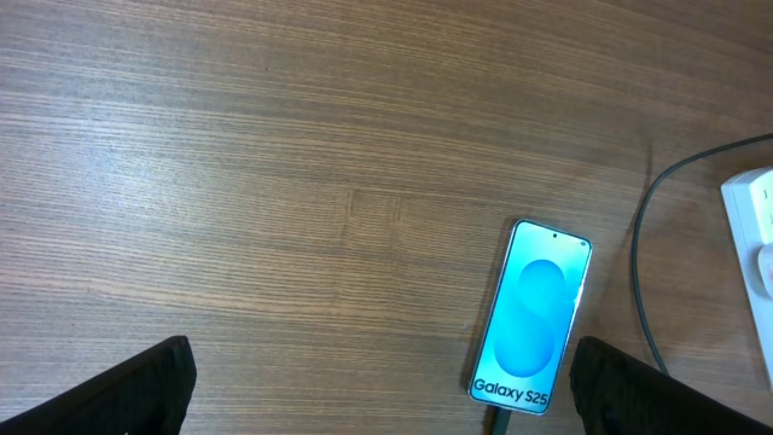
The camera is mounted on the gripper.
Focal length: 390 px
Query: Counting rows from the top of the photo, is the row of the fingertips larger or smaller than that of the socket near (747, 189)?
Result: The row number is larger for the fingertips.
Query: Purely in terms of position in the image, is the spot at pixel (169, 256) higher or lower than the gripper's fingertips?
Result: The spot at pixel (169, 256) is higher in the image.
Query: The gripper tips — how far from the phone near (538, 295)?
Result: 9.8 in.
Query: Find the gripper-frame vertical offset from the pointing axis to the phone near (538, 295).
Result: The up/down move of the end effector in its own frame that lines it up with the phone near (538, 295) is 4.7 in down.
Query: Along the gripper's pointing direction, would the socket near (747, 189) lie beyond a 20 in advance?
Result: no
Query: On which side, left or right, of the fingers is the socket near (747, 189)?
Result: The socket near (747, 189)? right.
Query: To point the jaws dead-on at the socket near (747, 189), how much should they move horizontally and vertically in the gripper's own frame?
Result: Go 12.1 in to the right and 2.0 in down.
